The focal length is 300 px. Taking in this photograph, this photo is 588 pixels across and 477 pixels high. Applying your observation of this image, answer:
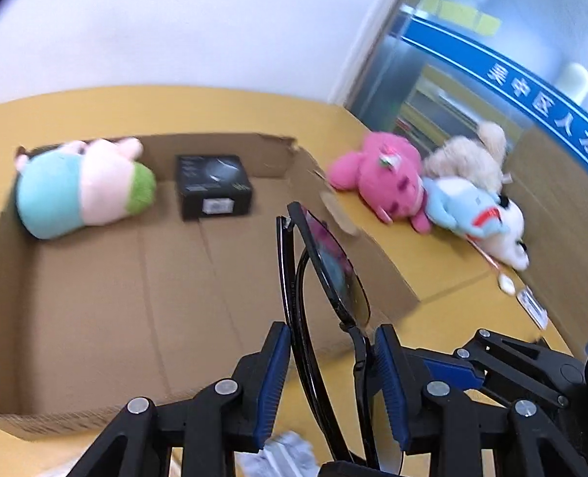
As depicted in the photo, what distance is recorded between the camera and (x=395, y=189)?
0.495 metres

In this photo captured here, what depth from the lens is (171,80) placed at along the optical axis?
2.370ft

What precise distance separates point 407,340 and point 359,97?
90.7 cm

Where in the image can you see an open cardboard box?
[101,293]

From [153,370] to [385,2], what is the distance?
1108 mm

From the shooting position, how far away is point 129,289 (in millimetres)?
287

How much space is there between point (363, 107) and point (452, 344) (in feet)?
2.989

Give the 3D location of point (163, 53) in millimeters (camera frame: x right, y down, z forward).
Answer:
(-374, -503, 650)

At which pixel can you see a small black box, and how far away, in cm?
[213, 192], 37.0 cm

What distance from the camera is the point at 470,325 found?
42.0cm

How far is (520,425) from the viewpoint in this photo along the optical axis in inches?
1.84

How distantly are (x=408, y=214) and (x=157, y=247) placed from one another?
427 millimetres

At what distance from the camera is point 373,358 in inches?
4.25

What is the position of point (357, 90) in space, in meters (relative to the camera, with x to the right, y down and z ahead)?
(0.213, -0.536, 0.969)

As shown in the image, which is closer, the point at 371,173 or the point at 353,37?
the point at 371,173

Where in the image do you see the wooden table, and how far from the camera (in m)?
(467, 299), 0.464 m

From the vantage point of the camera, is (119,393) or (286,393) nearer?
(119,393)

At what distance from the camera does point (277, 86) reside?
2.905 ft

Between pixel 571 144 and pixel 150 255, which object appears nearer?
pixel 150 255

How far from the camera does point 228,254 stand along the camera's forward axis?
1.205 ft
